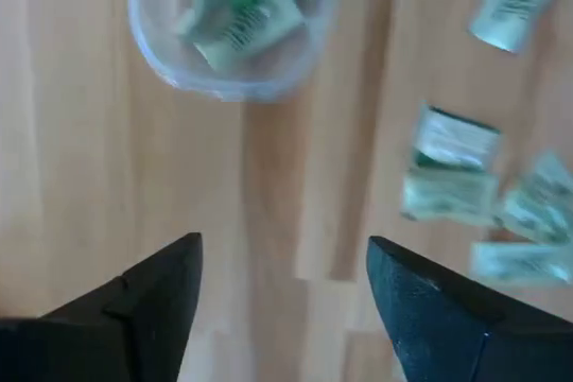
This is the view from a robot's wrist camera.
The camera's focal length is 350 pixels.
Input: how much further does the gripper need to advance to be level with the pale green packet at column 509, row 264
No need to be exact. Write numbers in words.
Output: five inches
Input: To get the pale green packet at column 509, row 264 straight ahead of the gripper, up or down in its camera view?
Output: down
Input: How far sideways must you move the gripper to be aligned with the pale green packet at column 509, row 264? No need to be exact. Write numbers in words.
Output: right seven inches
